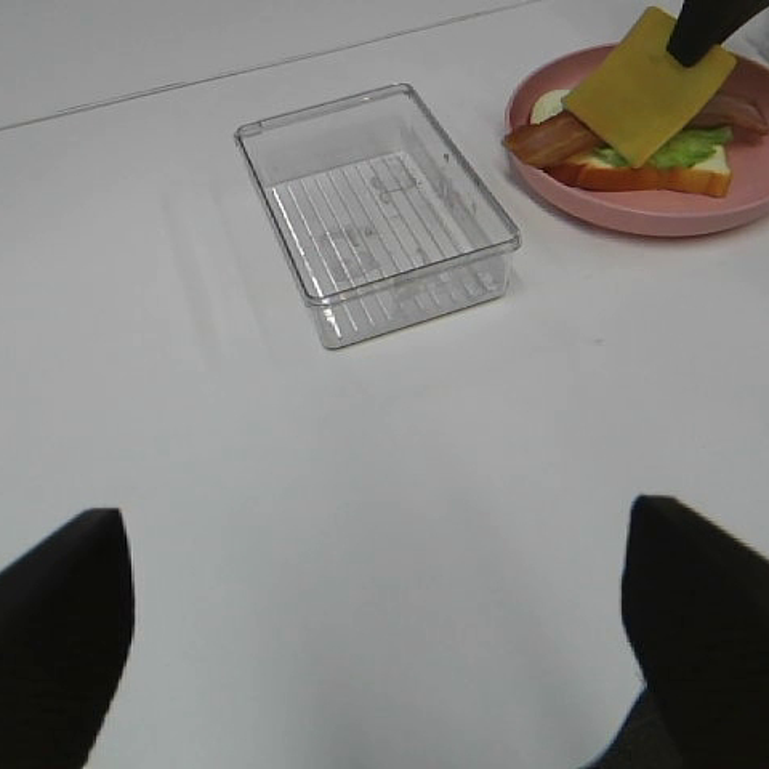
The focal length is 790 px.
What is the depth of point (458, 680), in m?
0.34
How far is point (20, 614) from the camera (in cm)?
8.7
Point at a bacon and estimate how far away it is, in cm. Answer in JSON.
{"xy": [547, 143], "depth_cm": 53.6}
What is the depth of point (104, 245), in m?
0.55
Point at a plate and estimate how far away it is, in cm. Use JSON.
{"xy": [768, 169], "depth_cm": 54.6}
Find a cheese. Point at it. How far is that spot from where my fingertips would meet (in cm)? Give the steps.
Where the fingertips would meet: pixel (371, 557), depth ≈ 12.1 cm
Cheese: pixel (640, 96), depth ≈ 53.2 cm
Forward = object depth - fingertip depth = 53.2 - 12.1 = 41.1 cm
Right of the fingertips ≈ 17.9 cm
Down from the fingertips ≈ -20.1 cm
Straight-line distance = √(forward² + right² + down²) = √(41.1² + 17.9² + (-20.1)²) = 49.1 cm
